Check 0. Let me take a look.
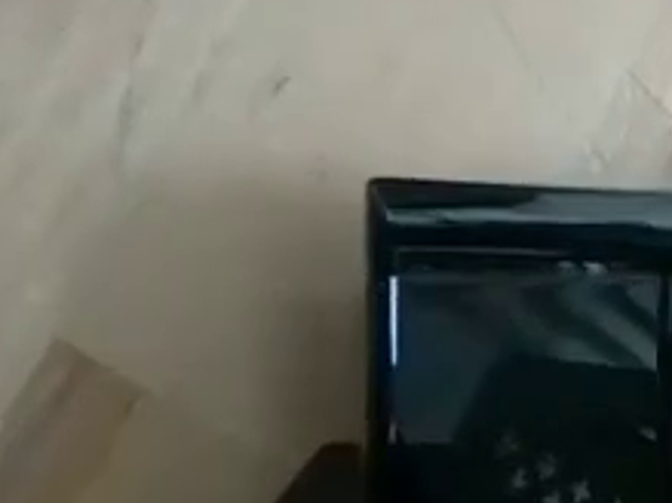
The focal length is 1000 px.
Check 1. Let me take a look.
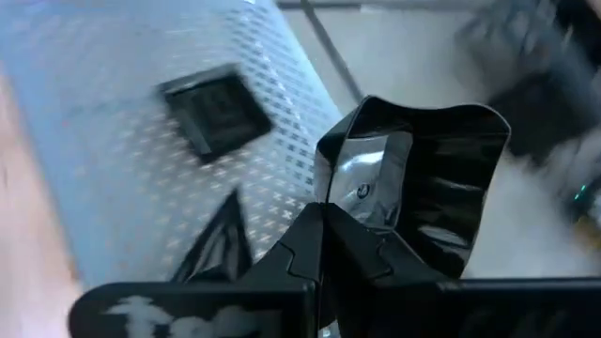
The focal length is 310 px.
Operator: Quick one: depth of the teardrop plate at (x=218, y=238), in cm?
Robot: ~20.3 cm.
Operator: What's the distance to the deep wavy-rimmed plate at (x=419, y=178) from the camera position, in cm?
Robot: ~14.2 cm.
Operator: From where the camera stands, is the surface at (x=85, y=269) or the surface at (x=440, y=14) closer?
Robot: The surface at (x=85, y=269).
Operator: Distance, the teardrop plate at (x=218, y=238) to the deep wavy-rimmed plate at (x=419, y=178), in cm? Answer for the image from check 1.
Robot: ~13.2 cm.
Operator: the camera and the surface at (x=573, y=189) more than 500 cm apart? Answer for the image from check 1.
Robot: No.
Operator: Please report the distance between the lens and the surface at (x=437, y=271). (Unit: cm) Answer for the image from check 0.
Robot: ~10.7 cm.
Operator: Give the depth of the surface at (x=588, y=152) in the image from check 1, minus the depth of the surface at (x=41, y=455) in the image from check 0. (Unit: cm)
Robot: 215.1 cm.
